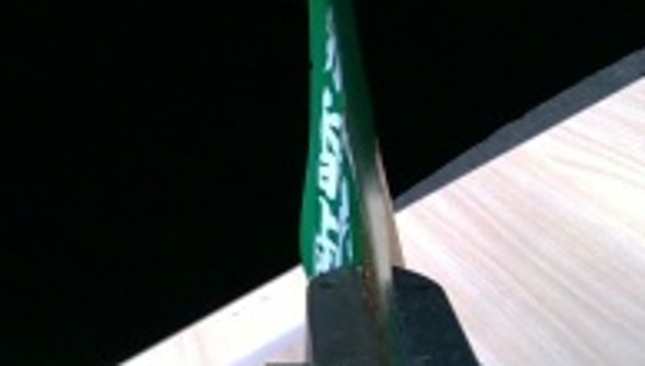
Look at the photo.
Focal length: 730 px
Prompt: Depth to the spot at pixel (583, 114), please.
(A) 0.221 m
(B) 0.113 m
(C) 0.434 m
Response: C

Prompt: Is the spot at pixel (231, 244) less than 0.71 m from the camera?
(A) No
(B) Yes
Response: A

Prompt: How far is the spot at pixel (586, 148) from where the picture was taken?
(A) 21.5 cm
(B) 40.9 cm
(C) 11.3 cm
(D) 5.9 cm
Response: B

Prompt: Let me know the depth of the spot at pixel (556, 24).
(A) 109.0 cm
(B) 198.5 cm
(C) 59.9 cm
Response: A

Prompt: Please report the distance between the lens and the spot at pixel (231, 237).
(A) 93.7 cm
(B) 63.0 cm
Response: A

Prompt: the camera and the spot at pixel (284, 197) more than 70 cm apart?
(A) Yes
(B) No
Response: A

